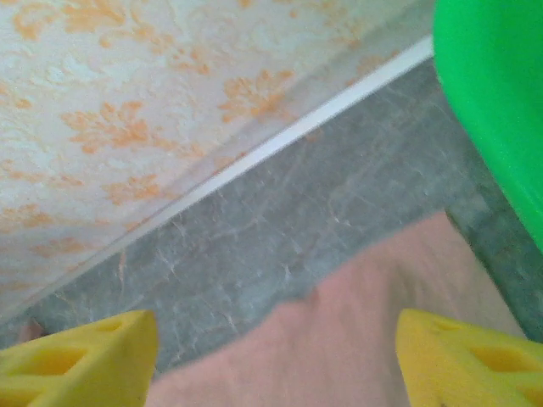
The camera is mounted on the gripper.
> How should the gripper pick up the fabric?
Pinch a raised fold or a loose corner gently between the fingers, then lift slowly.
> Along the viewing direction, how far away is the green basket at pixel (492, 85), in inches? Round it.
Approximately 4in.
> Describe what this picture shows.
A brownish-pink cloth lies on a grey marble-patterned surface beside a wall with orange floral wallpaper, with a bright green object at the right and yellow gripper fingers at the bottom.
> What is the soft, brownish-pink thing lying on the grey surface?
It looks like a piece of cloth, perhaps a towel.
> What is the depth value of the point at (176, 114), in inches? Round it.
Approximately 8in.
> Check whether the distance from the camera to the point at (120, 90) is below 10in. (yes/no)
Yes.
